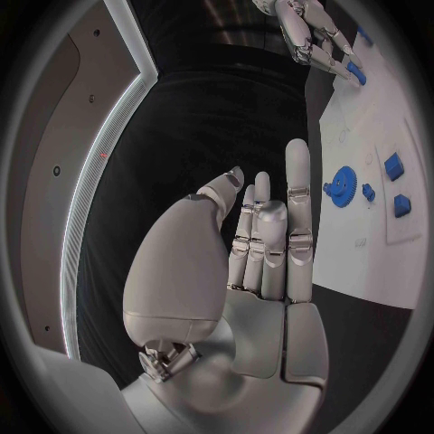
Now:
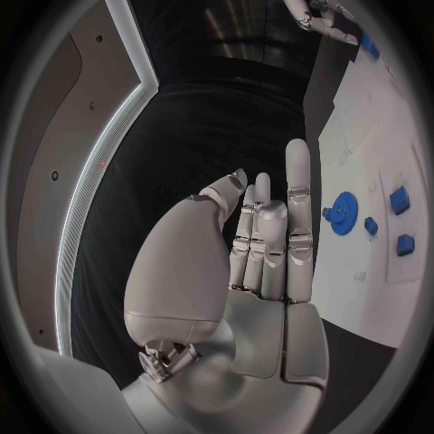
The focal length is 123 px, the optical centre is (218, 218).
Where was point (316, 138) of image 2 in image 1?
[317, 121]
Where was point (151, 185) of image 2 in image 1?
[154, 173]
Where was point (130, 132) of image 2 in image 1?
[131, 123]
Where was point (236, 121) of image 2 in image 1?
[237, 108]
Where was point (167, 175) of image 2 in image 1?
[170, 163]
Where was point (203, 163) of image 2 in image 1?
[206, 149]
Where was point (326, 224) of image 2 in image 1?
[327, 199]
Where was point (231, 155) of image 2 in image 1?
[233, 141]
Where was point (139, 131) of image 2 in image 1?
[140, 121]
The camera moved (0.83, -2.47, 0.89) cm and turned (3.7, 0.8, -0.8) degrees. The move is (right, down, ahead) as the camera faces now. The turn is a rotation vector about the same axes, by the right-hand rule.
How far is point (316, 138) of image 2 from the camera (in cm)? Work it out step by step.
In image 1: (317, 121)
Lens distortion: too large to triangulate
Depth by eye ≈ 30.0 cm
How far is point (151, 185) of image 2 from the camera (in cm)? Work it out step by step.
In image 1: (154, 173)
Lens distortion: too large to triangulate
Depth by eye ≈ 73.4 cm
